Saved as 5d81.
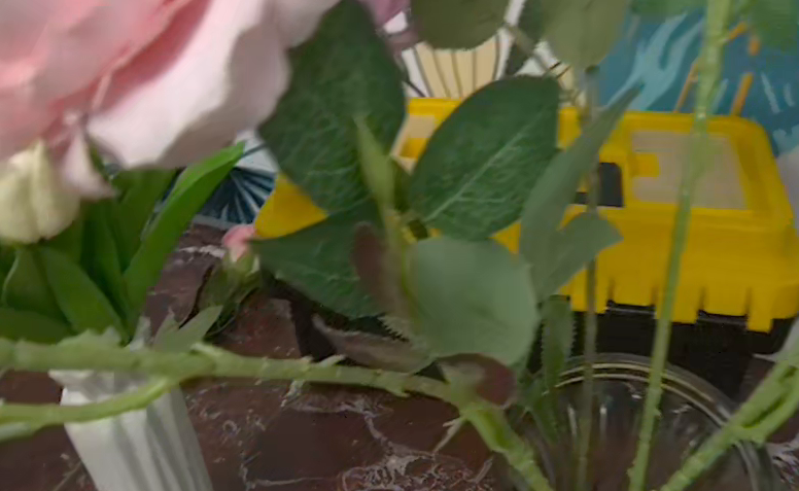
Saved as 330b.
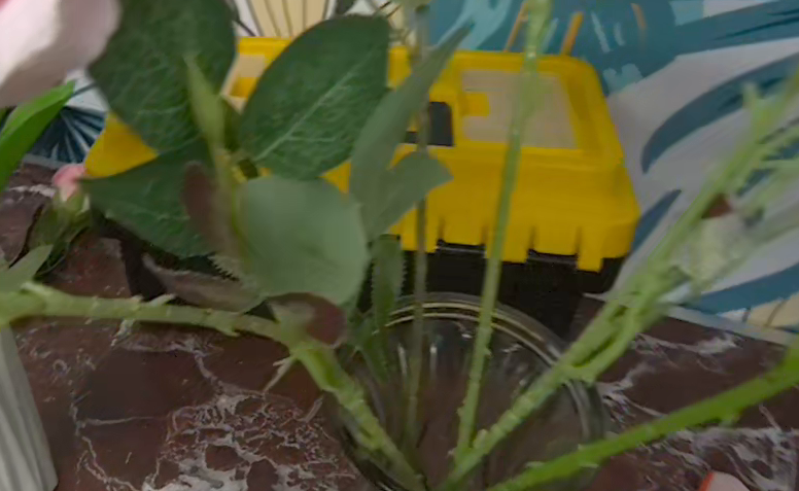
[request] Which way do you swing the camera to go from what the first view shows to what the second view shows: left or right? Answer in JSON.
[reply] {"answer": "right"}
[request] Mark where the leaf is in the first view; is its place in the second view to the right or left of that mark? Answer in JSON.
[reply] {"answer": "left"}
